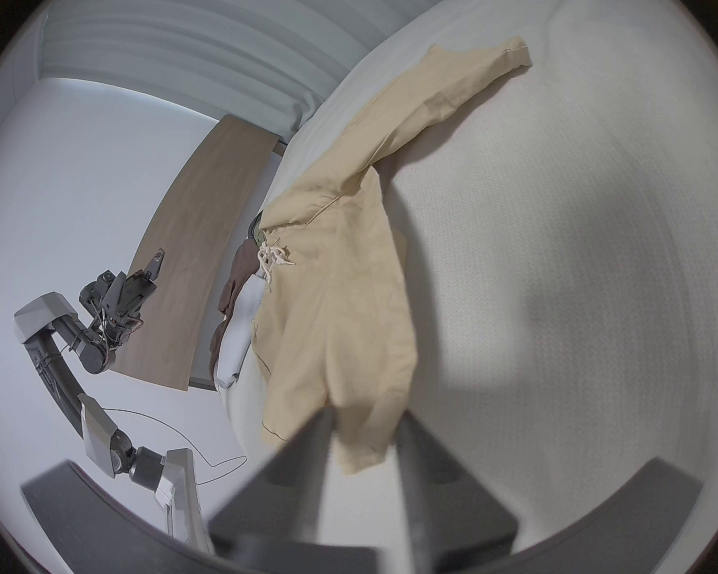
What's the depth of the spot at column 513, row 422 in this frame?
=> Around 6.6 centimetres.
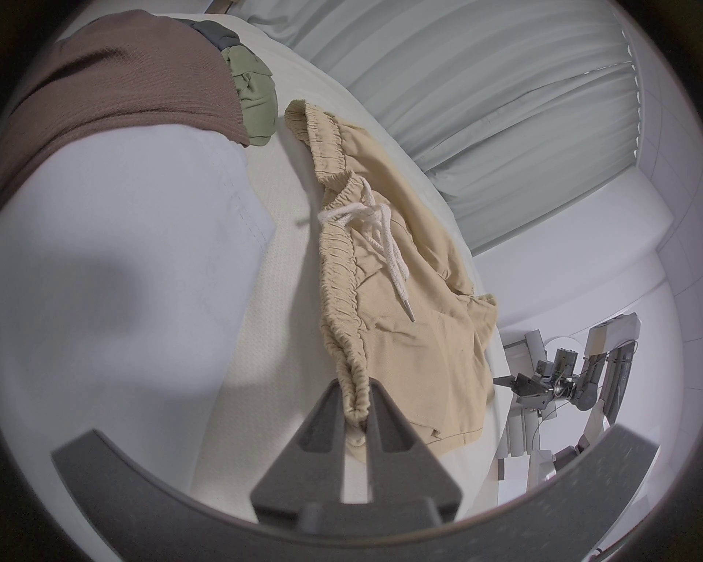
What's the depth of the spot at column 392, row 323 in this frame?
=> Around 13.0 centimetres.
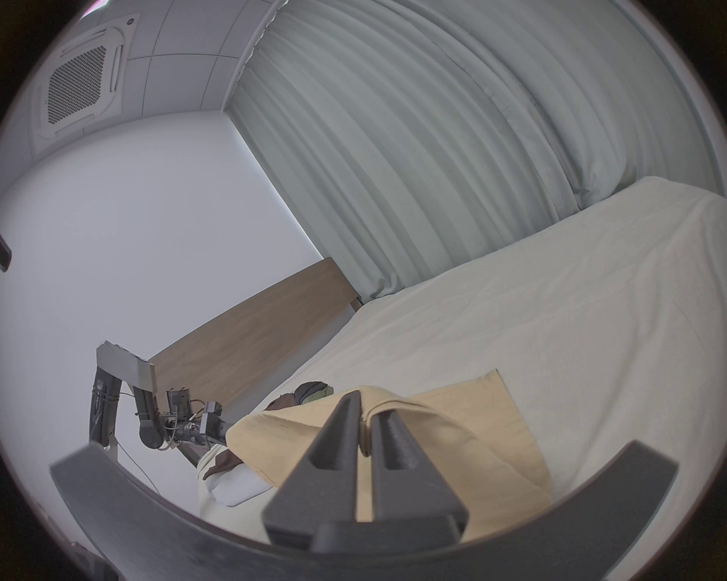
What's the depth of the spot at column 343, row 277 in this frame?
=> Around 151.3 centimetres.
